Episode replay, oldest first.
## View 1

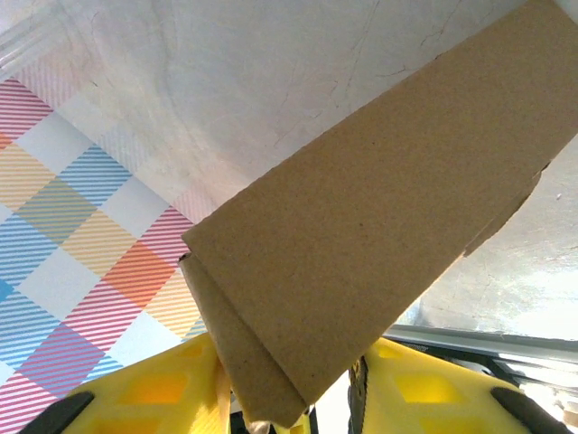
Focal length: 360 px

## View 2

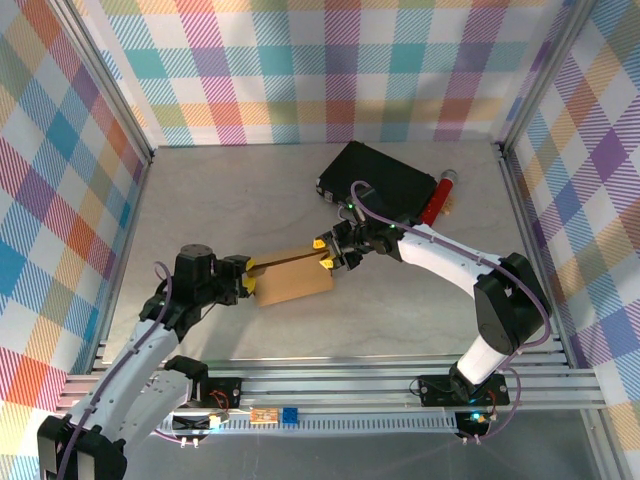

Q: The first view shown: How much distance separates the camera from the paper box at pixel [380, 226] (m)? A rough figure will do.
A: 0.09 m
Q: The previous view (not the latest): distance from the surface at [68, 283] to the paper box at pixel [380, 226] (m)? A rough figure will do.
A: 0.64 m
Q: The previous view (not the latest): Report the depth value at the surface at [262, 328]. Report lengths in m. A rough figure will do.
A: 0.08 m
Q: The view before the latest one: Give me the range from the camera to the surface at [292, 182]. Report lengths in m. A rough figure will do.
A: 0.09 m
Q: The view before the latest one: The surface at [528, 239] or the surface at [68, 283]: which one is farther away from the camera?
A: the surface at [68, 283]
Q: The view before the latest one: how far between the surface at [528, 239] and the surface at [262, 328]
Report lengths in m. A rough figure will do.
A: 0.19 m
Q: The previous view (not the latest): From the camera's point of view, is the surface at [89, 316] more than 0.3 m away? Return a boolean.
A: true
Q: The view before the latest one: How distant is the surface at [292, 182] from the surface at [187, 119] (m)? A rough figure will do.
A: 0.27 m
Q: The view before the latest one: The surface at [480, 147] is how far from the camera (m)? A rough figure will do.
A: 0.10 m
